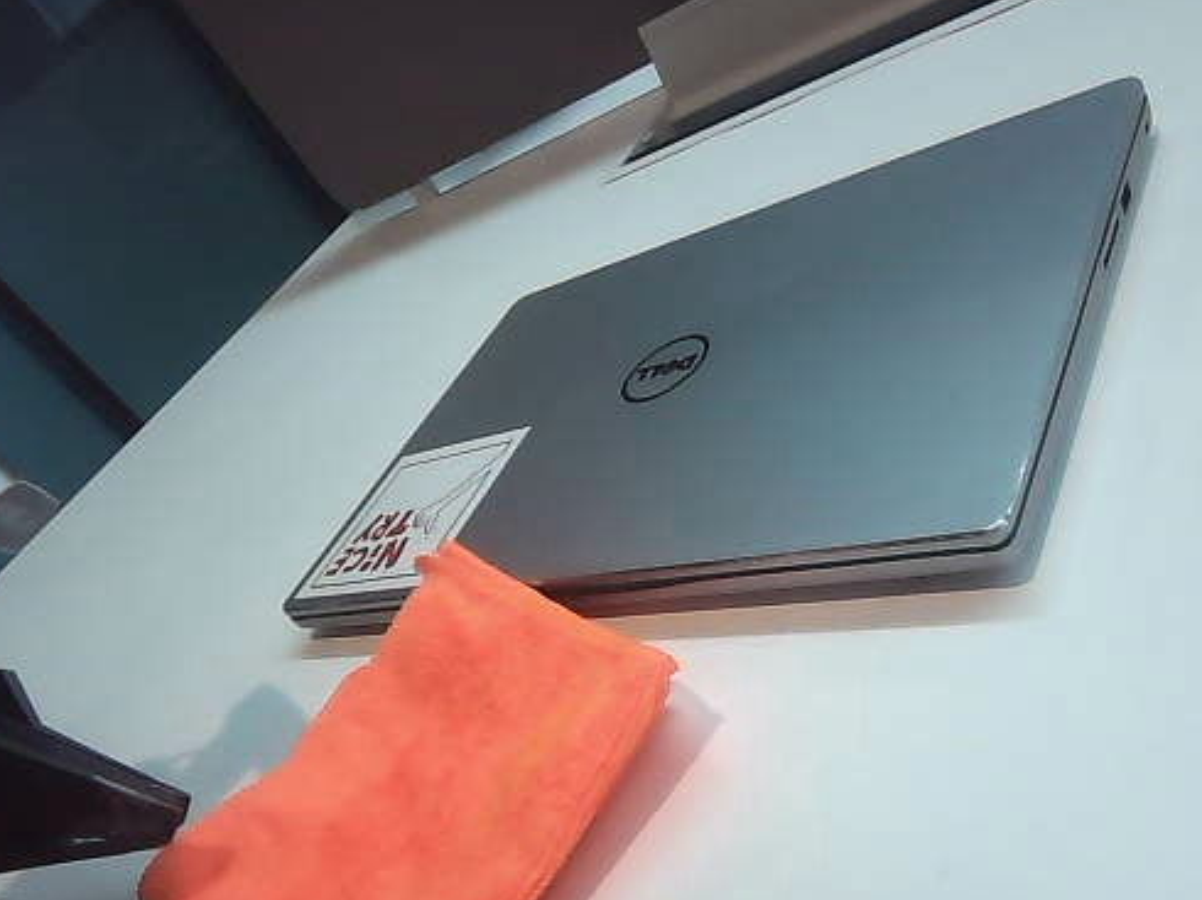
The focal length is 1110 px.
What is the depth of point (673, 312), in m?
0.471
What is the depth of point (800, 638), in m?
0.305
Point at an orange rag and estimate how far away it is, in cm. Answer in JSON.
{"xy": [410, 822], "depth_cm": 32.7}
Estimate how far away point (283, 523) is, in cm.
59.4
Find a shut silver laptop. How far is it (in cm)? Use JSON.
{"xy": [818, 386], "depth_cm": 36.2}
